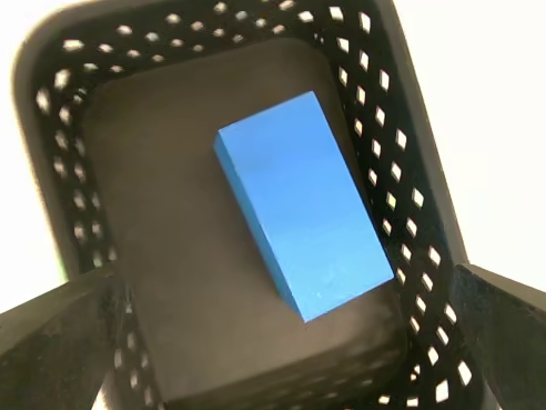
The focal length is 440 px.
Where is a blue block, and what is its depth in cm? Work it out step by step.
Pixel: (279, 156)
Opposite edges: (260, 112), (345, 302)
Apparent size = √((345 − 260)² + (302 − 112)²) = 208 px
True size ≈ 7.9 cm
Depth = focal length × true size / apparent size = 440 × 7.9 / 208 = 16.7 cm
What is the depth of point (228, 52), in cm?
20.3
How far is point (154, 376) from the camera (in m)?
0.197
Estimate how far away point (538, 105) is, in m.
0.230
